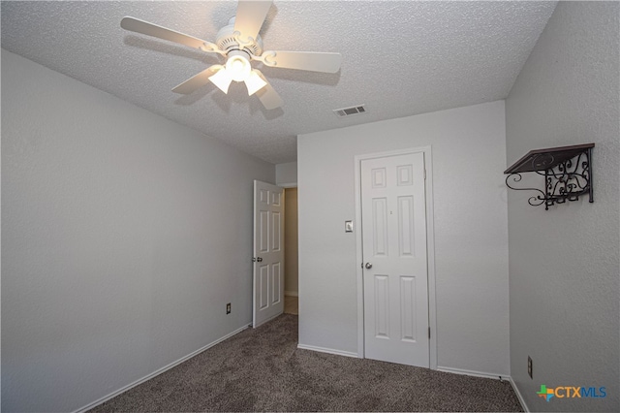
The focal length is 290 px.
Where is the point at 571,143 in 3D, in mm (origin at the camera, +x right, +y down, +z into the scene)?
(1223, -293, 1338)

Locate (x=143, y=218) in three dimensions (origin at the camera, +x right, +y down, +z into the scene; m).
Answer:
(-1.50, 0.11, 2.58)

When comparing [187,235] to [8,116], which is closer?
[8,116]

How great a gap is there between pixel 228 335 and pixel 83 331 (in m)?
1.66

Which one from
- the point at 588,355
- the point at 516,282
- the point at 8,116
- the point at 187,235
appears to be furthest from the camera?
the point at 187,235

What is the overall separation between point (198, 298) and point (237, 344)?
2.35 ft

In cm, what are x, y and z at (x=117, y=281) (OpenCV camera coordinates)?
(-157, 61, 233)

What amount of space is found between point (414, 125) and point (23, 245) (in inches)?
125

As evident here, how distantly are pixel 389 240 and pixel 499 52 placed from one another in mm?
1726

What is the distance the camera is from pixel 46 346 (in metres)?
1.89

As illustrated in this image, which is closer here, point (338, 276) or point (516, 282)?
point (516, 282)

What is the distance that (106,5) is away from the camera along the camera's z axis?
1.42 metres

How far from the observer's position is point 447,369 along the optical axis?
2.57 metres

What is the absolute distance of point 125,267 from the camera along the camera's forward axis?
2.40m

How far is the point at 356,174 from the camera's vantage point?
3016 mm

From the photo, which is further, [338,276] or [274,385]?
[338,276]

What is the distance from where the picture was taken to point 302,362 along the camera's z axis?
2826 mm

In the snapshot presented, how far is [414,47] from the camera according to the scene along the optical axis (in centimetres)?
176

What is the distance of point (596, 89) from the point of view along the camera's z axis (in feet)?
3.73

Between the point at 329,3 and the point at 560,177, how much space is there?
1440mm

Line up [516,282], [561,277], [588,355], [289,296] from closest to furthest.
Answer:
[588,355] → [561,277] → [516,282] → [289,296]

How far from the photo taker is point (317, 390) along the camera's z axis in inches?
92.1

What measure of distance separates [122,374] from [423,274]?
108 inches
